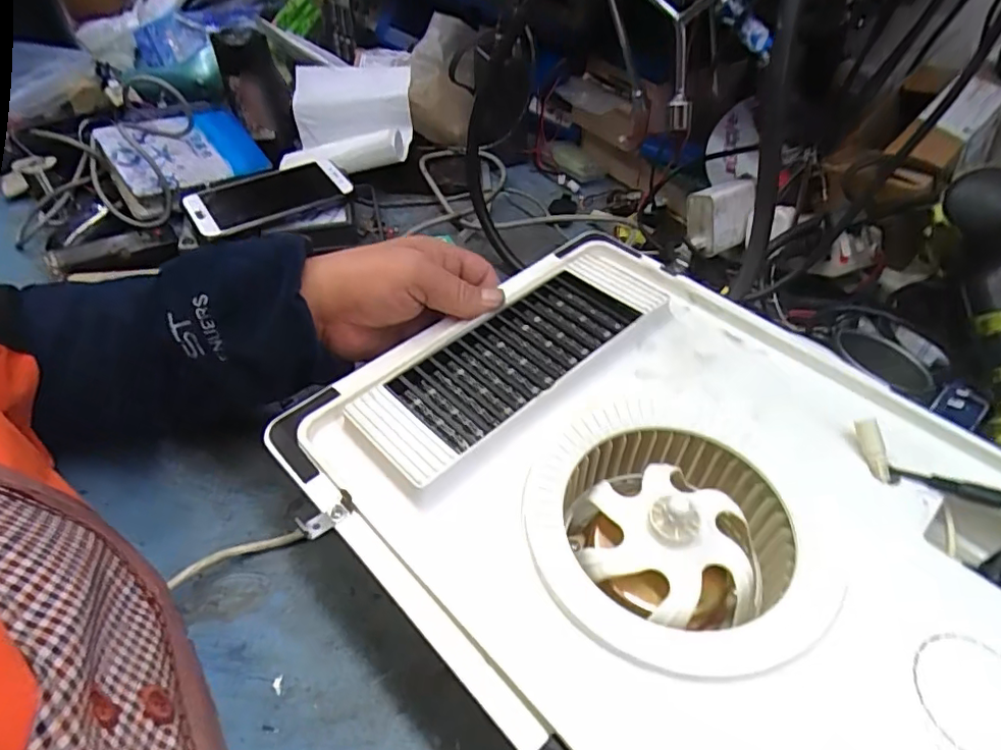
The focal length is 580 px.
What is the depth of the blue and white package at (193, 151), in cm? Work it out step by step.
Opposite edges: (93, 130), (271, 166)
Physical size ≈ 19.1 cm
Size in pixels = √((271 − 93)² + (166 − 130)²) = 182 px
Depth = focal length × physical size ÷ size in pixels = 580 × 19.1 ÷ 182 = 60.9 cm
